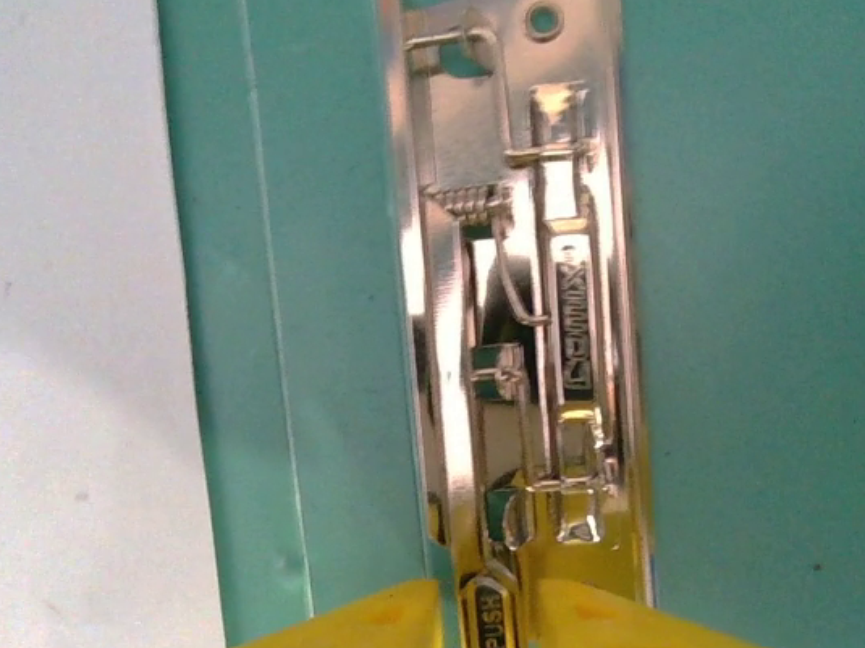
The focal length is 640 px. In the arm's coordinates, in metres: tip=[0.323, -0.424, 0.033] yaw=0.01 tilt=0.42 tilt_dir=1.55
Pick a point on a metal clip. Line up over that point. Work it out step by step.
Metal clip: pixel (518, 311)
Where the gripper would land: (488, 610)
Gap right in the picture: about 0.005 m
Gap up in the picture: about 0.044 m
Picture right, in the arm's axes = (cos(yaw), sin(yaw)) = (cos(0.01), sin(0.01)) = (1.000, 0.010)
Picture up, in the arm's axes = (-sin(yaw), cos(yaw)) = (-0.010, 1.000)
Move = gap right * picture right + gap up * picture up = 0.005 * (1.000, 0.010) + 0.044 * (-0.010, 1.000) = (0.005, 0.044) m
New position = tip + move = (0.323, -0.424) + (0.005, 0.044) = (0.328, -0.380) m
Length of the move = sqrt(0.005^2 + 0.044^2) = 0.044 m
Lined up to begin with (within 0.02 m)? 0.044 >= 0.02, so no
